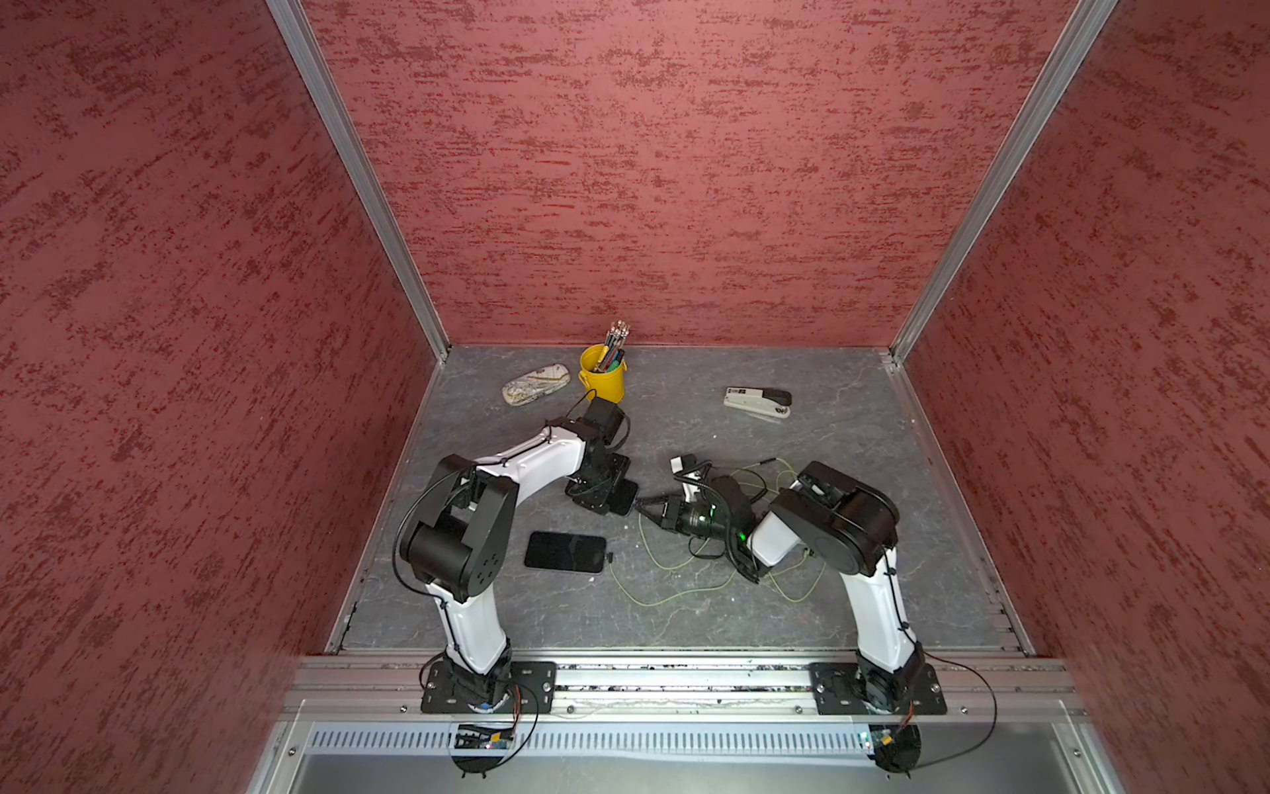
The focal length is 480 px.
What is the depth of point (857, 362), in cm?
122.2
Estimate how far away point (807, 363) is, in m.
1.220
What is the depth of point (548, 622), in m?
0.823
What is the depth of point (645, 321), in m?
1.212
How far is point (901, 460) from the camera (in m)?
1.035
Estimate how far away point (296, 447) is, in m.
0.760
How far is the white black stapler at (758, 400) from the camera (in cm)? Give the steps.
Edges: (725, 395), (791, 405)
True size ≈ 14.8 cm
Size in pixels = √((791 - 725)² + (405 - 395)²) = 67 px
Distance = focal length × true size / size in pixels = 480 × 14.8 / 67 = 106.0 cm
